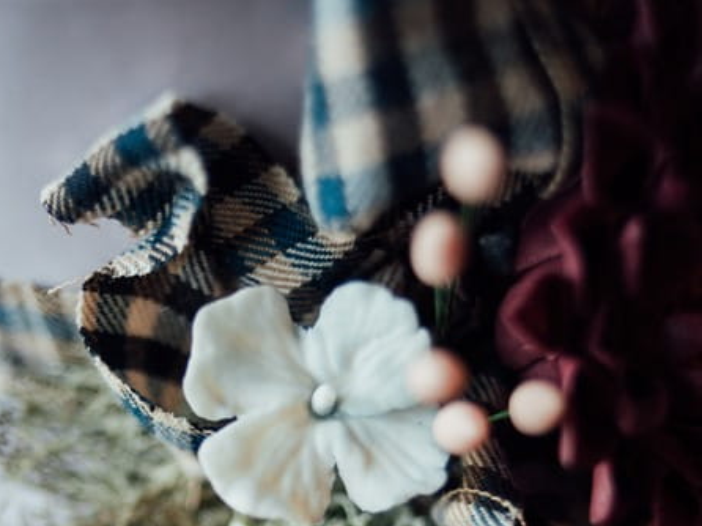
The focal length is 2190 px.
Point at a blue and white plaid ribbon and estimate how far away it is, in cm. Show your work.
Position in the image: (428, 73)
Edge pixels: (302, 139), (551, 10)
Apparent span = √((551 - 302)² + (139 - 10)²) = 280 px
True span ≈ 3.8 cm
Distance from the camera = focal length · true span / apparent span = 2190 · 3.8 / 280 = 29.7 cm
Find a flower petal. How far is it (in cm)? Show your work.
Position in the image: (244, 356)
Edge pixels: (211, 418), (279, 292)
Apparent span = √((279 - 211)² + (418 - 292)²) = 143 px
True span ≈ 2.0 cm
Distance from the camera = focal length · true span / apparent span = 2190 · 2.0 / 143 = 30.6 cm
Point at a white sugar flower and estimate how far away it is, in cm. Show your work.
Position in the image: (310, 403)
Edge pixels: (191, 350), (446, 460)
Apparent span = √((446 - 191)² + (460 - 350)²) = 278 px
True span ≈ 4.0 cm
Distance from the camera = focal length · true span / apparent span = 2190 · 4.0 / 278 = 31.5 cm
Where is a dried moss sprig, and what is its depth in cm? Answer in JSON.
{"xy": [186, 523], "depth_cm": 35.8}
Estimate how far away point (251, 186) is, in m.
0.313
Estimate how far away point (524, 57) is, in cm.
29.6
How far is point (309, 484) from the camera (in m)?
0.313
